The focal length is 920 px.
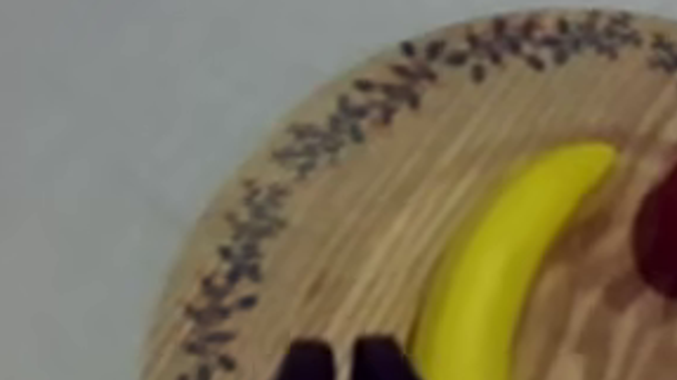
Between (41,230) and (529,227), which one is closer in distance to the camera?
(529,227)

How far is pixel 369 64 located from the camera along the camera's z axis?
375 mm

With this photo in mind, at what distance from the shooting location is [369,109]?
0.37 metres

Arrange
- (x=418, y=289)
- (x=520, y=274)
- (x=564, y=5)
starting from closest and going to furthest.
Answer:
1. (x=520, y=274)
2. (x=418, y=289)
3. (x=564, y=5)

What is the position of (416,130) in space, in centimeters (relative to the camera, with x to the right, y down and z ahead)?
(3.1, -2.4, 36.4)

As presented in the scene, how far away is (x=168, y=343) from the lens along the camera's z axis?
33.9 cm

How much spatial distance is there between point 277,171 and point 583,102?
127 millimetres

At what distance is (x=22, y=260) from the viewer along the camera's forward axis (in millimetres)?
372

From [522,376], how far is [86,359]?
171 mm

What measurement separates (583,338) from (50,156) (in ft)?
0.78

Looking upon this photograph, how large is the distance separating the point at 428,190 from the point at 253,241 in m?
0.07

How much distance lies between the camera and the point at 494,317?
30.8 centimetres

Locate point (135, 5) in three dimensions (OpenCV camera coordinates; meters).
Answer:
(-0.094, -0.086, 0.412)

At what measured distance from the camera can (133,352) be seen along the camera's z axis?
351 millimetres

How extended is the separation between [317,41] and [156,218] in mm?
103

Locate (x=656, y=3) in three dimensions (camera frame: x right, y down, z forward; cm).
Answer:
(14.0, -8.2, 37.9)

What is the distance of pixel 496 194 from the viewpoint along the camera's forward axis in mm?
326

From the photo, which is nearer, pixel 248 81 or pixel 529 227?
pixel 529 227

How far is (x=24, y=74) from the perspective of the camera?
406 millimetres

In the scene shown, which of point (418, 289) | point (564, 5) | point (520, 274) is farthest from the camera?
point (564, 5)

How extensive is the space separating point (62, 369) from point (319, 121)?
5.69 inches

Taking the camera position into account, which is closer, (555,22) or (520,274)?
(520,274)

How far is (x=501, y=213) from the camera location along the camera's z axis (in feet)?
1.05
